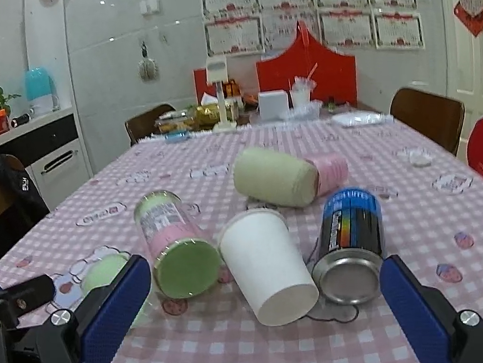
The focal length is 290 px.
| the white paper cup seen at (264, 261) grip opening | 57 millimeters |
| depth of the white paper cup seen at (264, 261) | 219 millimeters |
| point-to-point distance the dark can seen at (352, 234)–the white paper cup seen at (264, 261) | 74 millimeters |
